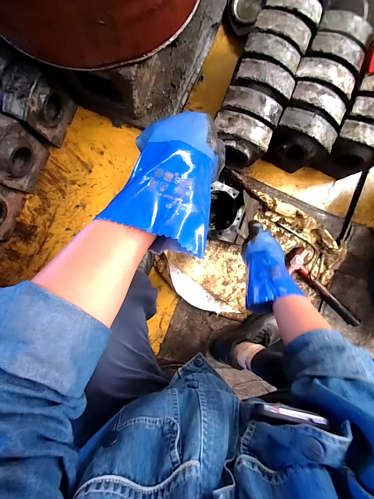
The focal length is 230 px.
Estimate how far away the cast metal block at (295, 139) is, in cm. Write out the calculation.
Edge pixels: (316, 113), (286, 172)
Real span ≈ 19.5 cm
Apparent span = √((316 − 286)² + (172 − 113)²) = 66 px
Distance = focal length × real span ÷ apparent span = 230 × 19.5 ÷ 66 = 68.0 cm
